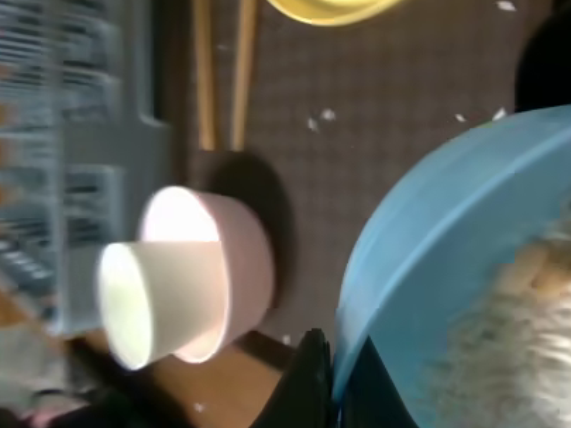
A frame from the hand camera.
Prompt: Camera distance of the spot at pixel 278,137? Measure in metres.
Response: 0.303 m

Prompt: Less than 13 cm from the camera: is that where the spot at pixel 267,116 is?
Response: no

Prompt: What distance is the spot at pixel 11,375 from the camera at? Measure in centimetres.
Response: 94.7 cm

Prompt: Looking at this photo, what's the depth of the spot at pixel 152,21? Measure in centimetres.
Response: 37.2 cm

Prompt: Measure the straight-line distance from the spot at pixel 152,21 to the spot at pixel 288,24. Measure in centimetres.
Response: 14.1 cm

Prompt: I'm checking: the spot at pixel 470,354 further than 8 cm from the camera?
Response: yes

